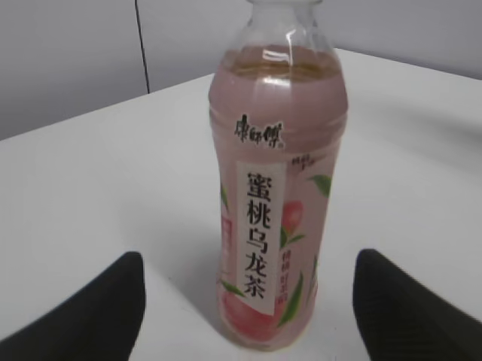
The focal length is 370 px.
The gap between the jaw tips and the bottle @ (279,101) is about 2.6 inches.
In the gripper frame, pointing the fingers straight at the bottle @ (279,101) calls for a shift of 0.5 inches to the right and 1.9 inches up.
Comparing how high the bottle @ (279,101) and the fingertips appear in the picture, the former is higher.
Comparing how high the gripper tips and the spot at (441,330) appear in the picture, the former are higher.
